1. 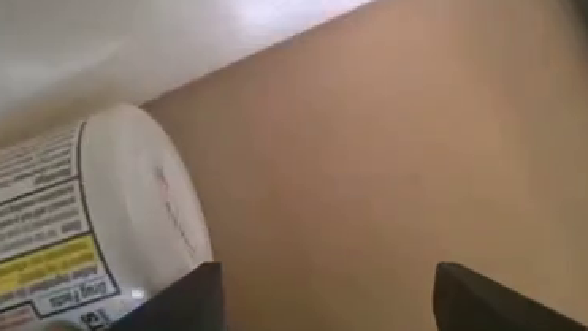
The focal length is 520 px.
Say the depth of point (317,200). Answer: 0.138 m.
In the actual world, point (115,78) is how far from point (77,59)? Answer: 0.011 m.
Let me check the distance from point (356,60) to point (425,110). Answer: 0.023 m.
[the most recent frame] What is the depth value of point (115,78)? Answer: 0.137 m.
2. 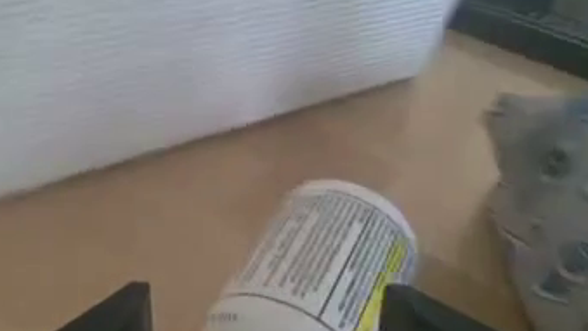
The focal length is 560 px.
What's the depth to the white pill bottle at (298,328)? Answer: 0.136 m.
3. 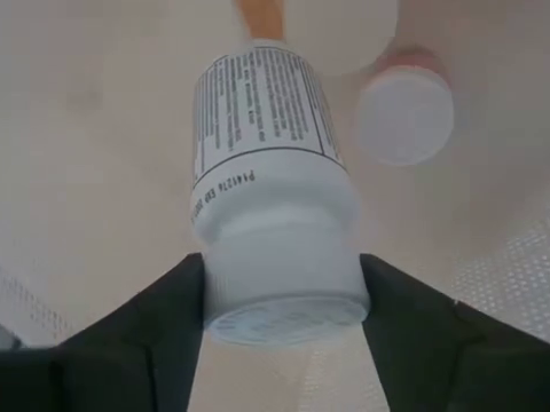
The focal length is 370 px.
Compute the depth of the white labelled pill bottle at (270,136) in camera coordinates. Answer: 0.095 m.
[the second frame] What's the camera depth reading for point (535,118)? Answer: 0.214 m.
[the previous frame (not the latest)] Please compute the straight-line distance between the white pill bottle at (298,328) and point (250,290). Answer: 0.017 m.
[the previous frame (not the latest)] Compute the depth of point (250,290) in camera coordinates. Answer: 0.145 m.
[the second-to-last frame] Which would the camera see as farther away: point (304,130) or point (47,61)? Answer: Point (304,130).
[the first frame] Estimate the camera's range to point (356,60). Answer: 0.143 m.
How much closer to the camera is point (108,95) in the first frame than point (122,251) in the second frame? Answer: 0.079 m.
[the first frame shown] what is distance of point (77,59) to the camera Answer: 0.134 m.
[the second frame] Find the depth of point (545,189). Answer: 0.210 m.
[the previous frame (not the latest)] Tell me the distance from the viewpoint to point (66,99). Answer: 0.211 m.
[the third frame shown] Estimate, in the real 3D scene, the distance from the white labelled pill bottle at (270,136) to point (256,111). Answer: 0.011 m.
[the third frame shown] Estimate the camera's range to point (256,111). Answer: 0.101 m.
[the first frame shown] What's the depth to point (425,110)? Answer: 0.142 m.
